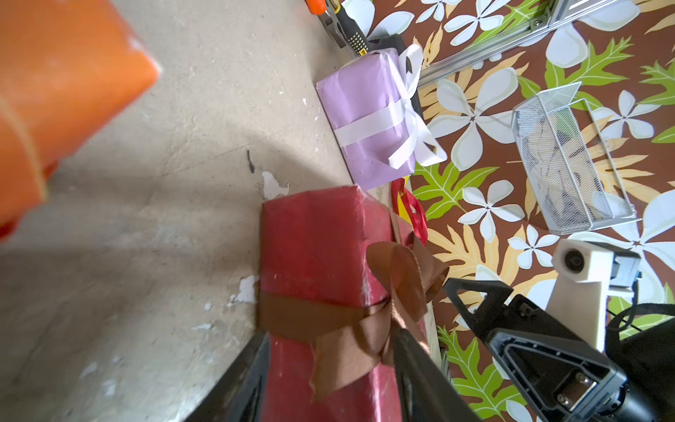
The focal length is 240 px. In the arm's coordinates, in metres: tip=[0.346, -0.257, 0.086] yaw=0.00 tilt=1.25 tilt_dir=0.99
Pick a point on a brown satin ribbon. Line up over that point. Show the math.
Brown satin ribbon: pixel (350, 334)
Spot straight below the gripper: (222, 339)
Offset right in the image ~ 0.015 m
Offset up in the image ~ 0.003 m
Image right, in the arm's axes = (cos(yaw), sin(yaw)) = (cos(0.00), sin(0.00)) = (1.000, 0.000)
Image up, in the arm's axes = (-sin(yaw), cos(yaw)) = (0.000, 1.000)
Move = offset right * image right + offset up * image up = 0.015 * (1.000, 0.000) + 0.003 * (0.000, 1.000) = (0.015, 0.003) m
Goal = tip + move = (0.346, -0.257) + (0.015, 0.003) = (0.361, -0.254) m
Distance to move = sqrt(0.015**2 + 0.003**2) = 0.015 m
Lined up already (within 0.02 m)? 0.015 < 0.02, so yes
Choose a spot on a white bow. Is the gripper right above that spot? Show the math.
White bow: pixel (387, 117)
Spot straight below the gripper: (222, 339)
Offset right in the image ~ 0.104 m
Offset up in the image ~ 0.202 m
Image right, in the arm's axes = (cos(yaw), sin(yaw)) = (cos(0.00), sin(0.00)) = (1.000, 0.000)
Image up, in the arm's axes = (-sin(yaw), cos(yaw)) = (0.000, 1.000)
Move = offset right * image right + offset up * image up = 0.104 * (1.000, 0.000) + 0.202 * (0.000, 1.000) = (0.104, 0.202) m
Goal = tip + move = (0.346, -0.257) + (0.104, 0.202) = (0.450, -0.055) m
Distance to move = sqrt(0.104**2 + 0.202**2) = 0.227 m
Lined up (within 0.02 m)? 0.227 >= 0.02, so no
